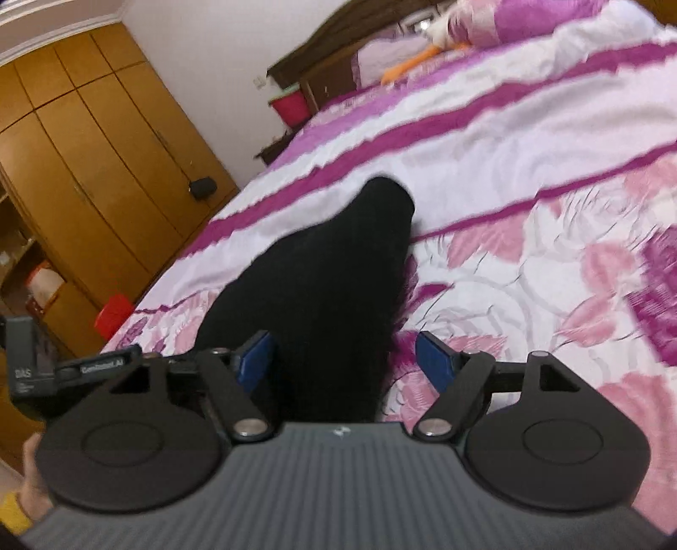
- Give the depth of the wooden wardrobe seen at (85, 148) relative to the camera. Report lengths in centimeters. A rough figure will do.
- 149 cm
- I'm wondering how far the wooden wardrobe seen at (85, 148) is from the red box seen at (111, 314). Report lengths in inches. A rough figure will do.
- 46 in
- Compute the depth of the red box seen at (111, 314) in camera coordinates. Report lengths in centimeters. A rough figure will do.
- 143 cm
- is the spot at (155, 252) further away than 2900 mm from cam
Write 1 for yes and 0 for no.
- 0
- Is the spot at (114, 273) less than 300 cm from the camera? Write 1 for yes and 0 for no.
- 1
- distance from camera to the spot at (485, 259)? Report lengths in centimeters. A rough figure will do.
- 20 cm
